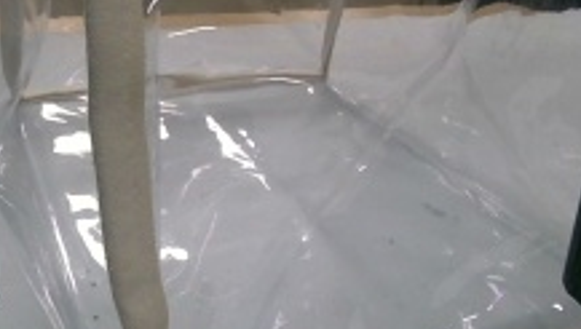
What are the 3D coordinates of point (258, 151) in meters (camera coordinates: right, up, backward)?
(-0.018, 0.007, -0.301)

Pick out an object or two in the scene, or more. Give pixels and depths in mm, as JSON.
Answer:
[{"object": "bag", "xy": [279, 234], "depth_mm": 242}]

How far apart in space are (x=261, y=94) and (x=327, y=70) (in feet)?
0.255

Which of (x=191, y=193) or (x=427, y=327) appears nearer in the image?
(x=427, y=327)

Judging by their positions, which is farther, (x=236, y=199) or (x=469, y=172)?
(x=469, y=172)

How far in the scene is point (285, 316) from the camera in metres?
0.203

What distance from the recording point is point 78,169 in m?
0.254

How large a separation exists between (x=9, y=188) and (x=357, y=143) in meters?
0.184

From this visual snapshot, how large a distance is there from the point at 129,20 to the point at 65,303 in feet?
0.412

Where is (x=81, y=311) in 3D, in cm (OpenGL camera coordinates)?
(-6.9, -4.9, -18.6)

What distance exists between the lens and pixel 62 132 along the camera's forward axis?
27.9 centimetres

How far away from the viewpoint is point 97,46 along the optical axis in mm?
97

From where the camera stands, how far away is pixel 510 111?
0.418 m

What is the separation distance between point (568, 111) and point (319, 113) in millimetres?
184

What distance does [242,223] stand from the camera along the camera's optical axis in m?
0.245

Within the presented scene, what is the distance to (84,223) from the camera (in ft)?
0.730

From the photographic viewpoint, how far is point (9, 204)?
22.5 cm

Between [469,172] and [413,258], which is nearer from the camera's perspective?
[413,258]
